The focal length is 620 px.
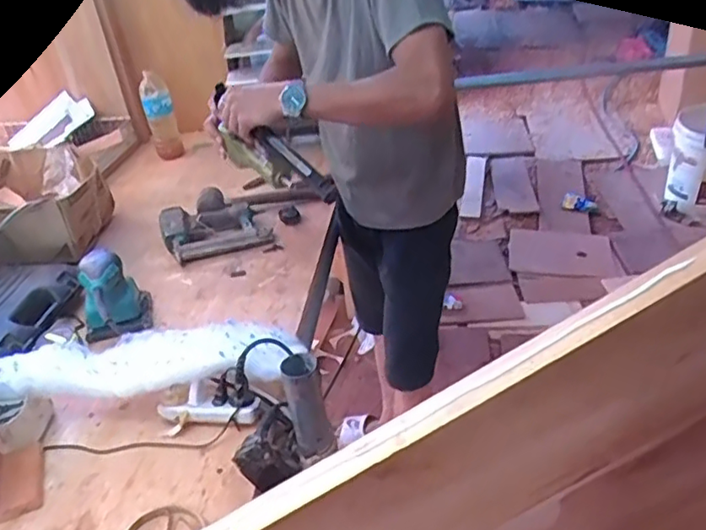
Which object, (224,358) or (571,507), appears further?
(224,358)

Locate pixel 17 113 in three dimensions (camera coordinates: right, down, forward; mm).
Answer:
(-980, -442, 1800)

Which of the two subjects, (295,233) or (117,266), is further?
(295,233)

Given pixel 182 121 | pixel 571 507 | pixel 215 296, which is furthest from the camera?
pixel 182 121

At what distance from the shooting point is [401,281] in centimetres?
126.0

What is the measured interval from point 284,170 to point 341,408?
1255 millimetres

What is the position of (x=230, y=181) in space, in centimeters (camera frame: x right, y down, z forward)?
(-31.2, -21.4, 157.1)

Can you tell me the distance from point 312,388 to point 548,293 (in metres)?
1.58

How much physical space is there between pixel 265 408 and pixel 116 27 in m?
1.35

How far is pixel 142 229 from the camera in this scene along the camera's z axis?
138.2 cm

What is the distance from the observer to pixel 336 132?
1.10 meters

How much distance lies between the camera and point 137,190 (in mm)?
1577

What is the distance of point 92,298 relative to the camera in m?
1.03

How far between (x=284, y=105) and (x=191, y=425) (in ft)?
1.61

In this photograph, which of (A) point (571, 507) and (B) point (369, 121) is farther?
(B) point (369, 121)

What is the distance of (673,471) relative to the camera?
0.38 meters

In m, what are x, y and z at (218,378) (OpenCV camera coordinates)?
(-0.193, 0.162, 0.882)

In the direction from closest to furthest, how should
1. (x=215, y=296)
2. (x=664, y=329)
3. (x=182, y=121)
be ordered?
1. (x=664, y=329)
2. (x=215, y=296)
3. (x=182, y=121)

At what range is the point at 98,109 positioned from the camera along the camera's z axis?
179.9cm

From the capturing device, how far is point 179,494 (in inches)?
31.29

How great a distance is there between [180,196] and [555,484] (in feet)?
4.51

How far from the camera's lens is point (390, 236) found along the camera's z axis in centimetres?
122.3

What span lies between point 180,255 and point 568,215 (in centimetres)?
190.7
